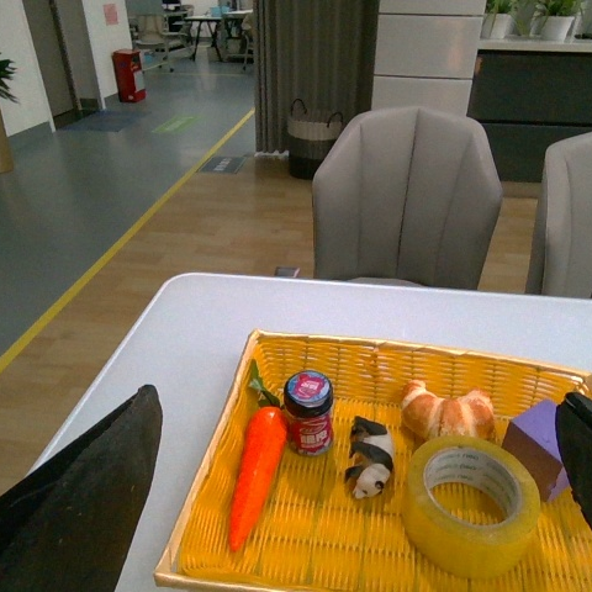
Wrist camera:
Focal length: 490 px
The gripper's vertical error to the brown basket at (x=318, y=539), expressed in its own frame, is 31.9 centimetres down.
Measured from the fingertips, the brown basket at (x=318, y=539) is 37.0 centimetres away.
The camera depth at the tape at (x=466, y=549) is 37.7 centimetres.
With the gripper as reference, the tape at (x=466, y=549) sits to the right.
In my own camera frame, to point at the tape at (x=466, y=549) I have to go down.
